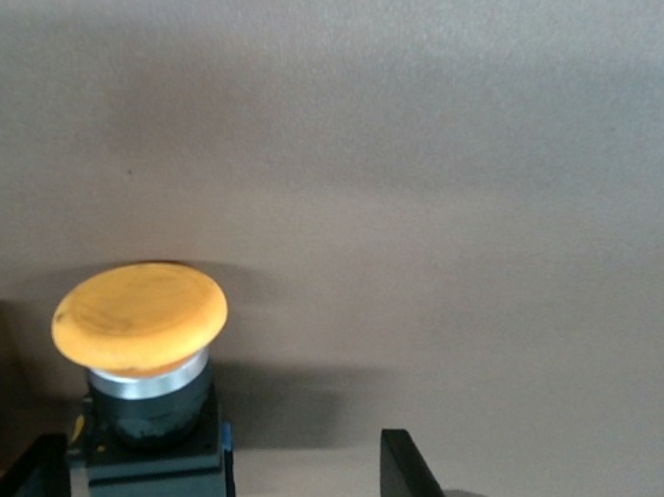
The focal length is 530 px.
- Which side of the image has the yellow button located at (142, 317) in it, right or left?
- left
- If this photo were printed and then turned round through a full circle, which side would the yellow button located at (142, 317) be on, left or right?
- left
